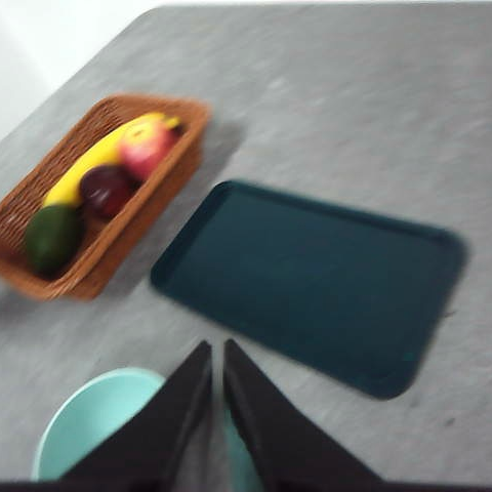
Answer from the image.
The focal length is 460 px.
Input: To tow the dark-green avocado at [51, 237] further from the centre of the photo, which side of it should the rope be tied to, right or left?
Output: Left.
Input: If you swept your eyes down from the top edge of the picture, which of the dark-green avocado at [51, 237] or the red apple at [145, 151] would you come to first?
Output: The red apple.
Input: To line up the gripper with the dark-green avocado at [51, 237], which way, right or left, should the dark-green avocado at [51, 237] be moved in the camera's view?
Output: Right.
